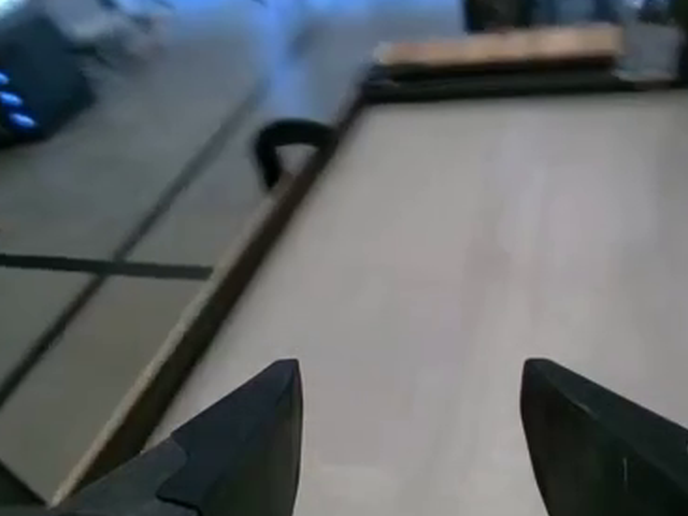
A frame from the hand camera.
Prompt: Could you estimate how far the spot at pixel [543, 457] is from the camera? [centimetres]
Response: 9.3 cm

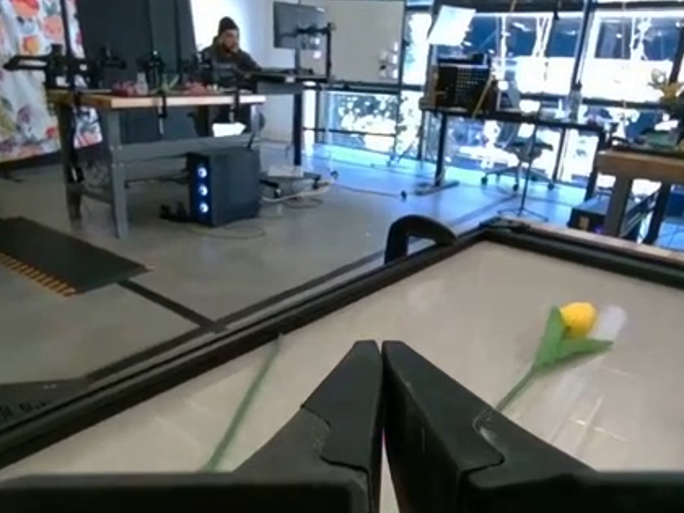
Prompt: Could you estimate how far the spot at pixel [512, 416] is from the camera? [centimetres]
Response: 40.0 cm

